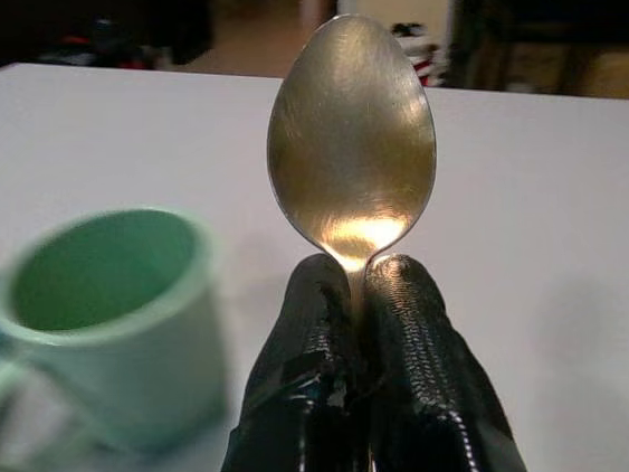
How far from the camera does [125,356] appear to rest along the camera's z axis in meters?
0.179

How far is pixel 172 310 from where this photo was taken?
0.598 ft

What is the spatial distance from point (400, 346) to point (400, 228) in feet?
0.163

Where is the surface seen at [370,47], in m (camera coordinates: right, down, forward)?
(0.014, -0.048, 0.116)

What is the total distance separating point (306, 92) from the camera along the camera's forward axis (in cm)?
11.4

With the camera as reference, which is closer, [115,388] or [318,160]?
[318,160]

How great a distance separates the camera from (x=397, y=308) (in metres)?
0.076

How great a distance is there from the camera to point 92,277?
0.219m

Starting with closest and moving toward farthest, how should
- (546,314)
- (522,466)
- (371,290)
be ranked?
(522,466) < (371,290) < (546,314)

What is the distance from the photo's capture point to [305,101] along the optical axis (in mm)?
114

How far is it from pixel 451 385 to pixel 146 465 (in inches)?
7.64

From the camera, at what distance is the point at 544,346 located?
0.840 feet

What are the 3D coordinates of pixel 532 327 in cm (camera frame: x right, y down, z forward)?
(12.9, 5.4, 26.8)

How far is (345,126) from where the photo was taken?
11.4 cm

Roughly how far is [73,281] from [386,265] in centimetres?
16.8

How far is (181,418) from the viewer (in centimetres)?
22.0

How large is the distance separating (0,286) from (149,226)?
72 mm

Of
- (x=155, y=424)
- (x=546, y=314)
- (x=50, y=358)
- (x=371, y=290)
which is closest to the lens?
(x=371, y=290)

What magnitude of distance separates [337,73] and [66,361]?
14.3cm

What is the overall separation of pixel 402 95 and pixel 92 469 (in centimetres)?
20.7

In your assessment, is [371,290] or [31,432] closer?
[371,290]

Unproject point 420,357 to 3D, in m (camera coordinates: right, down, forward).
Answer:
(0.015, 0.017, 0.064)

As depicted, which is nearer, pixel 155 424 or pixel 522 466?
pixel 522 466
